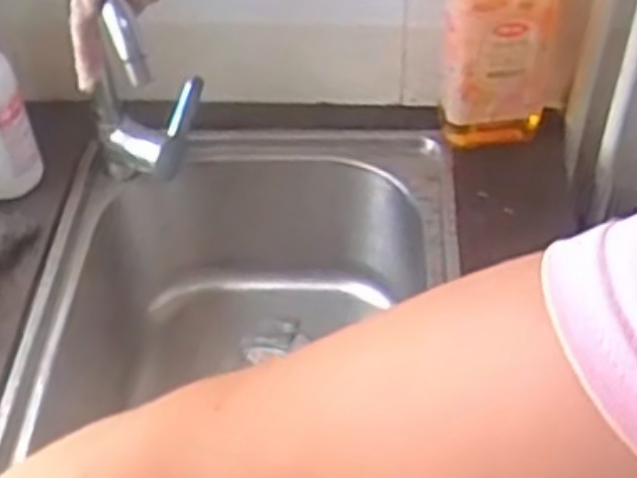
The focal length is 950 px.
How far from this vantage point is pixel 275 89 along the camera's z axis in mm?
1019

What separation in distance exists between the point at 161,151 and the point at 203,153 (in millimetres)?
66

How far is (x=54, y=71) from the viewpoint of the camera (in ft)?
3.328

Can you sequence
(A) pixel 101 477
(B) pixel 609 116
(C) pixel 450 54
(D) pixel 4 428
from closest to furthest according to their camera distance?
(A) pixel 101 477 → (D) pixel 4 428 → (C) pixel 450 54 → (B) pixel 609 116

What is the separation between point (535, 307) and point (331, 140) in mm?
803

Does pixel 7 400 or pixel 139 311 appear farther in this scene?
pixel 139 311

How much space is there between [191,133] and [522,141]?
1.138ft

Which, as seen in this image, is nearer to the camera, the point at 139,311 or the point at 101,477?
the point at 101,477

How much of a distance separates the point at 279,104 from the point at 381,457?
83.3cm

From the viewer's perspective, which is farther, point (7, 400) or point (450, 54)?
point (450, 54)

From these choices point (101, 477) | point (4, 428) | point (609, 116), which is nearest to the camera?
point (101, 477)

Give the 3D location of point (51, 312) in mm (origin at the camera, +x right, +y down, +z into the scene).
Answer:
(-244, 67, 871)

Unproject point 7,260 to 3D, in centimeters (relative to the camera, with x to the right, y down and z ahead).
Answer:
(-28.0, 2.0, 85.9)

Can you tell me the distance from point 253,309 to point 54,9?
389 mm

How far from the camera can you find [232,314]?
1132 mm

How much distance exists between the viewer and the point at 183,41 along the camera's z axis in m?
0.980

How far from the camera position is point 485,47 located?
0.896 meters

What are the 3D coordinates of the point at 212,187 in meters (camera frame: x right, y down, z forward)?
(-0.113, -0.055, 1.013)

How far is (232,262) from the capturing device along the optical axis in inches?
42.78

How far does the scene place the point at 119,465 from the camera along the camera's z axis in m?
0.233

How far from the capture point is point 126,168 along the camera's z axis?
96.3 centimetres

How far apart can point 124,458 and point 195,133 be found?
2.591 feet

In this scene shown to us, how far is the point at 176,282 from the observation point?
3.529 feet
